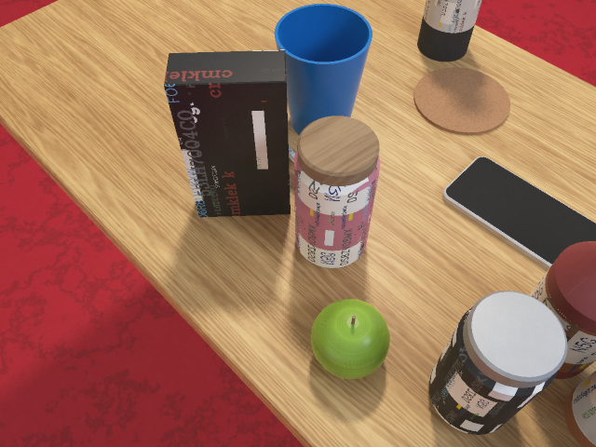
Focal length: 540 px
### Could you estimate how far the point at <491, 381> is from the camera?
It's about 32.1 cm away.

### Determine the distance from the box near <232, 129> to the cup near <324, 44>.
Close to 18.7 cm.

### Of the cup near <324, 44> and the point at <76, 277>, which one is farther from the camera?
The point at <76, 277> sits farther back.

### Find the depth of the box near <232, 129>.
Depth: 42.0 cm.

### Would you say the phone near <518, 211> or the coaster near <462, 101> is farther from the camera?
The more distant is the coaster.

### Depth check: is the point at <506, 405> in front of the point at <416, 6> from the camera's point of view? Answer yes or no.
yes

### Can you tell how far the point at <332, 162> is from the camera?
The depth is 38.1 cm.

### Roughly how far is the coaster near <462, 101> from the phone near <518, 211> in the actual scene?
That's roughly 15.6 cm.

